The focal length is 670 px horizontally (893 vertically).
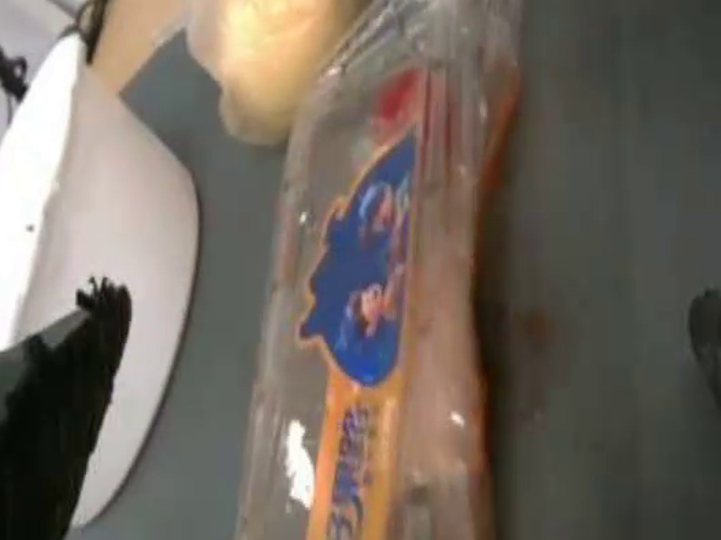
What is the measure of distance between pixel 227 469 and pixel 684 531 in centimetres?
20.9

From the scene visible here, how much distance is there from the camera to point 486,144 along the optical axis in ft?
0.70

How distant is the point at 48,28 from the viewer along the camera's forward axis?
982mm

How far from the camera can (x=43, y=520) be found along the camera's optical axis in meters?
0.09

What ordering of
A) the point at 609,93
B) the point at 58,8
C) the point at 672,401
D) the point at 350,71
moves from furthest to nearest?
the point at 58,8 > the point at 350,71 > the point at 609,93 > the point at 672,401

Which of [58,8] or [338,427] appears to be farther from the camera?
[58,8]

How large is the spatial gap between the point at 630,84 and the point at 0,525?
0.611 feet

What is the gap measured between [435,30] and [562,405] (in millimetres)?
108

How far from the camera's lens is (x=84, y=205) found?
334 mm

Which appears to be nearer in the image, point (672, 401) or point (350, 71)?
point (672, 401)

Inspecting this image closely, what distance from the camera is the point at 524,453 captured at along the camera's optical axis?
191mm

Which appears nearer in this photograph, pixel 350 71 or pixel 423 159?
pixel 423 159

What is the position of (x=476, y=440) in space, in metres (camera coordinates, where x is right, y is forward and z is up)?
(0.031, 0.177, -0.034)

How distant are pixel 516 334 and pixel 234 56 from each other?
180mm

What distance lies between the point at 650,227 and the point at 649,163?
15mm

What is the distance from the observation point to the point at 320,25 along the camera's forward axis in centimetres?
30.9

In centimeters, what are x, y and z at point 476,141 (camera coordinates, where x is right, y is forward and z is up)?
(3.6, 21.1, 3.0)

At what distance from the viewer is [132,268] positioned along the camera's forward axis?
353mm

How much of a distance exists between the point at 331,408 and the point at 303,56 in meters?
0.15

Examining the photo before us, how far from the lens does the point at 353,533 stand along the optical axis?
0.18 m

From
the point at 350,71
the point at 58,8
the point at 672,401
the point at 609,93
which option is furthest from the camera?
the point at 58,8

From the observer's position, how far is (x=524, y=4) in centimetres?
24.8

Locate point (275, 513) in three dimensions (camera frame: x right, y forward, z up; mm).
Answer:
(-27, 208, -58)
